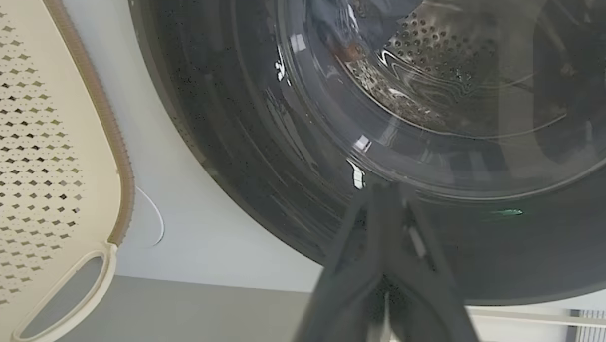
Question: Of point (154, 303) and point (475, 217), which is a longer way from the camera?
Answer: Point (154, 303).

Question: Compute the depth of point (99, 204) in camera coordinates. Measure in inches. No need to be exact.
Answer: 19 inches.

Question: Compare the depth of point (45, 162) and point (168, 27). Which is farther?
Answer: Point (45, 162).

